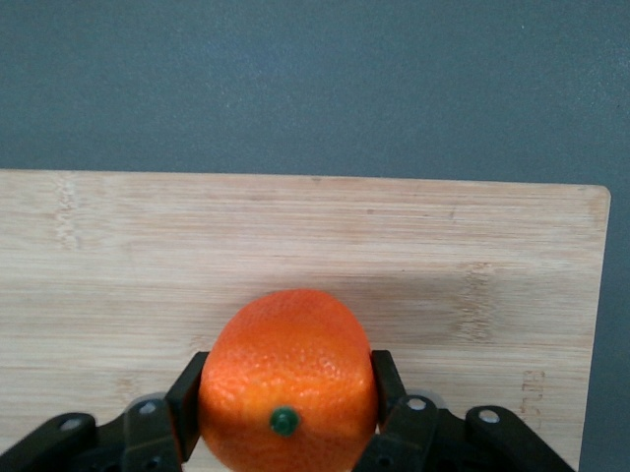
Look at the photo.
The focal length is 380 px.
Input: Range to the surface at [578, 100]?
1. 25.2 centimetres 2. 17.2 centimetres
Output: 2
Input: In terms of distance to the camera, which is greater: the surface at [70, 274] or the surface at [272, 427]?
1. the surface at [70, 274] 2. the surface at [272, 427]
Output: 1
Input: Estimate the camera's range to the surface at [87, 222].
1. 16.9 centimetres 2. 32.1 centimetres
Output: 1
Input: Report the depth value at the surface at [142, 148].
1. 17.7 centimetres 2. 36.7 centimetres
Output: 1
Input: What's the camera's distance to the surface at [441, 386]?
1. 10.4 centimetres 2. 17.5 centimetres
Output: 2
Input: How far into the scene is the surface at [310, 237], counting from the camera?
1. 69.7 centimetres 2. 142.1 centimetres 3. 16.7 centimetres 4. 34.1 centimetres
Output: 3
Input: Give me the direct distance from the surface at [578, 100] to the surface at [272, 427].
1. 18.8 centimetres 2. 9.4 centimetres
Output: 1
